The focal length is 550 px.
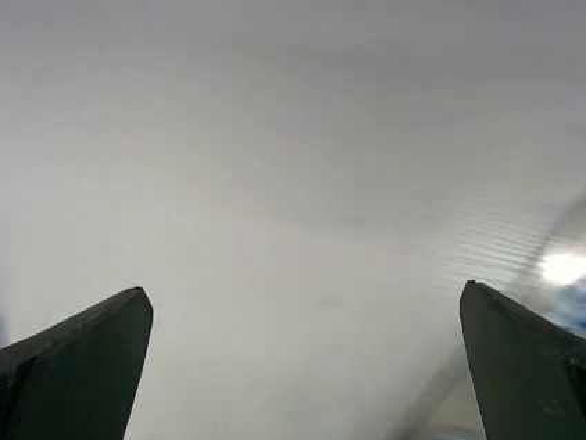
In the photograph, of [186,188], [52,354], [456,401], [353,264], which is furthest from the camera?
[186,188]

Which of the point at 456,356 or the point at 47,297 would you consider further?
the point at 47,297

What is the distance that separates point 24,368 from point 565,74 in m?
0.310

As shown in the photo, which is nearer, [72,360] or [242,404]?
[72,360]

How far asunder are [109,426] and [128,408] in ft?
0.040

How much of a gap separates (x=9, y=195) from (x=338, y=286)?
0.840ft

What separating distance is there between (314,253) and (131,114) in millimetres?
169

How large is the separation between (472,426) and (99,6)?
38.9 cm

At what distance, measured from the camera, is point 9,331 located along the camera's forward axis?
38.2cm

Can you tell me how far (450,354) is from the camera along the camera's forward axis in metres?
0.290

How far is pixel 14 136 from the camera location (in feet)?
1.377

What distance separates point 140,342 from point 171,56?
29.1 cm

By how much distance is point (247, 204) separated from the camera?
1.139 feet

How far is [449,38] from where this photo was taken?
330 mm

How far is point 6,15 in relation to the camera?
1.480 ft

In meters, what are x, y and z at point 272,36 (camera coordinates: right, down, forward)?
(-0.013, -0.122, 0.369)

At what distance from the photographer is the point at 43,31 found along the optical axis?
43.4cm

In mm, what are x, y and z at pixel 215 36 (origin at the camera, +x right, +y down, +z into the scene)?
(-53, -126, 383)

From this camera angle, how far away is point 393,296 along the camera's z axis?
307 millimetres

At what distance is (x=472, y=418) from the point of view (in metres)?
0.280

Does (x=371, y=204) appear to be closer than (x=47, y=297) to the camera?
Yes

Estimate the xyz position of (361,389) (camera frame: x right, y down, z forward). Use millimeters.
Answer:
(38, 94, 301)

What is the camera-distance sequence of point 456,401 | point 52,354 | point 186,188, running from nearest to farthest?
point 52,354 → point 456,401 → point 186,188
